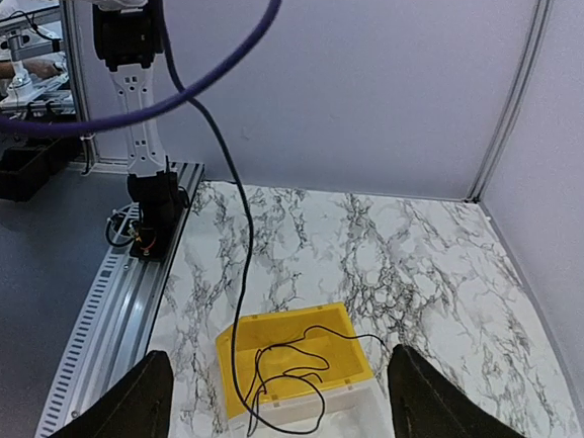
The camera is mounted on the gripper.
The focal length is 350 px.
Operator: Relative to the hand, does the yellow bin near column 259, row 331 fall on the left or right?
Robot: left
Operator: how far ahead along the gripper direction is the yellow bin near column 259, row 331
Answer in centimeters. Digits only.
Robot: 25.7
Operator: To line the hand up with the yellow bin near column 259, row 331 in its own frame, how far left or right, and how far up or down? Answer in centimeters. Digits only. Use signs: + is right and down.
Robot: [-2.6, 27.5]
